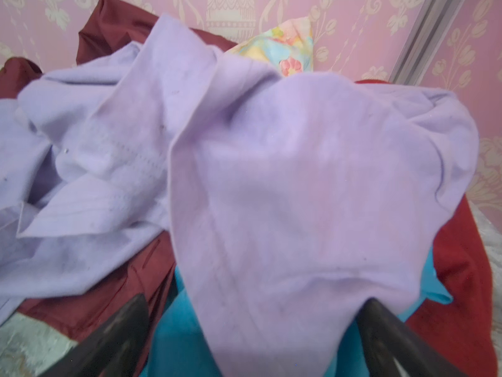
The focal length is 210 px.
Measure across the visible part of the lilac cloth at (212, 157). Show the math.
Real size: about 16.1 cm
Endpoints: (207, 343), (216, 48)
Size in the image = sqrt((216 - 207)^2 + (343 - 48)^2) = 295 px
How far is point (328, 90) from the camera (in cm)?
10.1
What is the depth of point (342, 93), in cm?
10.5
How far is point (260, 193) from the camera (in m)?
0.086
